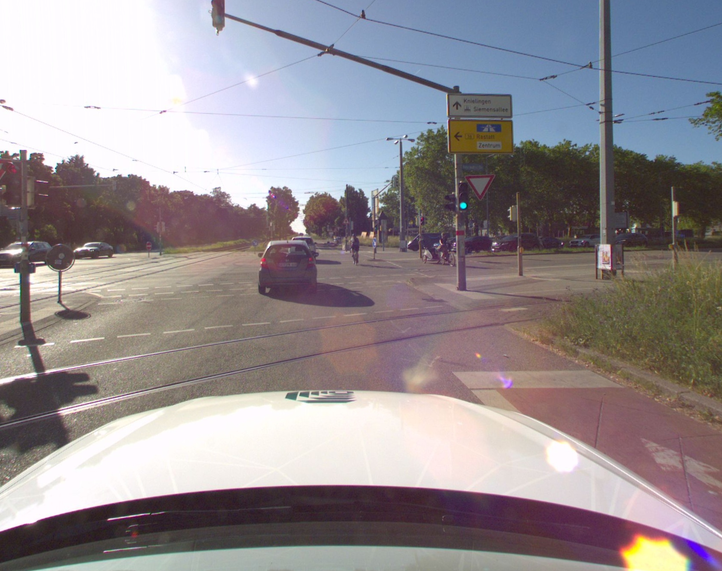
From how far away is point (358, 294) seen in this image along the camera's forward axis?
12.2 m

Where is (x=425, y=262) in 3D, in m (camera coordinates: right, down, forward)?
(3.72, -1.47, 25.61)

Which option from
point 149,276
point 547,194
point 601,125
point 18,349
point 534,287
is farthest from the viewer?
point 547,194

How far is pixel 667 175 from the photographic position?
77078mm

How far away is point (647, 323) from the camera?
563 cm

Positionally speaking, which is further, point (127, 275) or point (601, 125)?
point (127, 275)

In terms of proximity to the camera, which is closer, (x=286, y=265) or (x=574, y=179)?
(x=286, y=265)

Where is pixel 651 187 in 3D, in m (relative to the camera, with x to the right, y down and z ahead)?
(47.43, -16.44, 73.52)

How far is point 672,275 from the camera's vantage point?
7.55 meters

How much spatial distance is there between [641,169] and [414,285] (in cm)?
7776

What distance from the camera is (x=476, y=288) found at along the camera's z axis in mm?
13304

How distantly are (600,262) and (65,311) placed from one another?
16.9 m

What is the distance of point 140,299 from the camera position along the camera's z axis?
421 inches

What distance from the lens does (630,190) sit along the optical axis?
71383 millimetres

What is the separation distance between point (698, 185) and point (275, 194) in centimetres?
8000

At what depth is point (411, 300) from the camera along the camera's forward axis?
36.4 feet

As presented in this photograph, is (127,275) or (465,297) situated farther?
(127,275)

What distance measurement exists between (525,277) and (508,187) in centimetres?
4397

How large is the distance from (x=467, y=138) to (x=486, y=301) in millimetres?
4721

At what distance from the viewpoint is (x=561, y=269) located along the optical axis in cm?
2053

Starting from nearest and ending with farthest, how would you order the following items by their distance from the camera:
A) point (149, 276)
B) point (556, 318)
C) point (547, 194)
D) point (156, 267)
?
point (556, 318)
point (149, 276)
point (156, 267)
point (547, 194)

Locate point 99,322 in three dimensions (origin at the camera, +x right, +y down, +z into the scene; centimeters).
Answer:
(-528, 74, 800)

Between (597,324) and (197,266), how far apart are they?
22.0 metres
